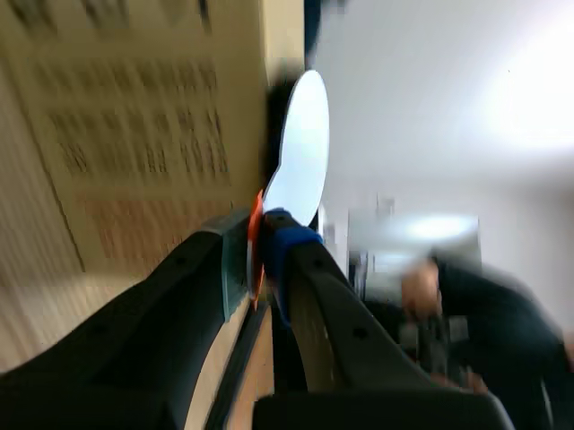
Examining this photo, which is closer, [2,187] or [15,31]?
[15,31]

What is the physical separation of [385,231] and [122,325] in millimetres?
2554

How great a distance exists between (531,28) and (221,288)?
139.9 cm

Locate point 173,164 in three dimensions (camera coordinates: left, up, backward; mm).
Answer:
(46, 19, -137)

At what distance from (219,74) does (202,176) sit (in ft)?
0.127

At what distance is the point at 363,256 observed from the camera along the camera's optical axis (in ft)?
8.419

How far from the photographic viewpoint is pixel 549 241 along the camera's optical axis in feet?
7.291

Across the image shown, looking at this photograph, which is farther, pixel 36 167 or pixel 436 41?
pixel 436 41

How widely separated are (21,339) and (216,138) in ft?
0.435

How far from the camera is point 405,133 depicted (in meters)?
1.769

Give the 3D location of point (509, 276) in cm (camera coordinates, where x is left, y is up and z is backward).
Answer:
(-139.6, -40.9, -223.2)

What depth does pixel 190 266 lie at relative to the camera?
0.274 feet

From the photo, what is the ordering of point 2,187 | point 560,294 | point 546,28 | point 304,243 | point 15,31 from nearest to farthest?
1. point 304,243
2. point 15,31
3. point 2,187
4. point 546,28
5. point 560,294

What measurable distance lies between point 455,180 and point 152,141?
7.629ft

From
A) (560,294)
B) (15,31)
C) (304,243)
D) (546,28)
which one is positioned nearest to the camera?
(304,243)

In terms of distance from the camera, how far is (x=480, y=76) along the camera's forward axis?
1.322 metres

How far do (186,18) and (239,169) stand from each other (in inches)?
2.08

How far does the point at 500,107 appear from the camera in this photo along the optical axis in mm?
1475

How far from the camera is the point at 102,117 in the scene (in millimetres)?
133

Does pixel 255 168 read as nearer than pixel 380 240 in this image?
Yes

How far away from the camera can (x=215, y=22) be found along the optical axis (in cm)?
11.0

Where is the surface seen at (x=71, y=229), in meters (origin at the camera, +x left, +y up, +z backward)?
(0.105, -0.008, -0.165)

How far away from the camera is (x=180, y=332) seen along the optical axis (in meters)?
0.077
